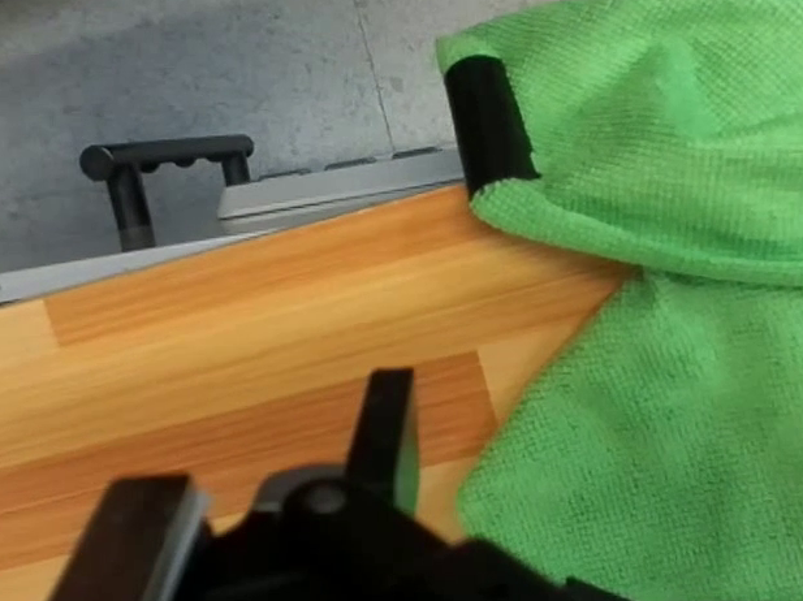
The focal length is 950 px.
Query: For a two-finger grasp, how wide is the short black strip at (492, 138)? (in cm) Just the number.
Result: 2.0
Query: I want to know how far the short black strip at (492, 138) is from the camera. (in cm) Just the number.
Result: 26.5
